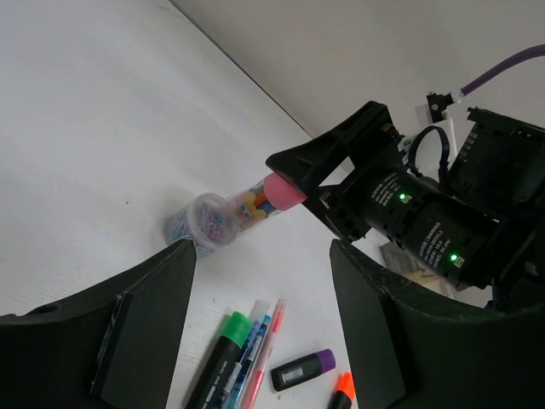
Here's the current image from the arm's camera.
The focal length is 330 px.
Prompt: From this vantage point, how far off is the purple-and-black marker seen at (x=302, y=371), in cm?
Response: approx. 38.5 cm

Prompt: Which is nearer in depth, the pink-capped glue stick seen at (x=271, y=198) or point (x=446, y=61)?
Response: the pink-capped glue stick seen at (x=271, y=198)

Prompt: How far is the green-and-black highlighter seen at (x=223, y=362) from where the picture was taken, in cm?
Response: approx. 31.5 cm

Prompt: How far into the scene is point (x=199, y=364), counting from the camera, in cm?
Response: approx. 31.2 cm

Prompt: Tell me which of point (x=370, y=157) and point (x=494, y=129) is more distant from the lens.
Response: point (x=370, y=157)

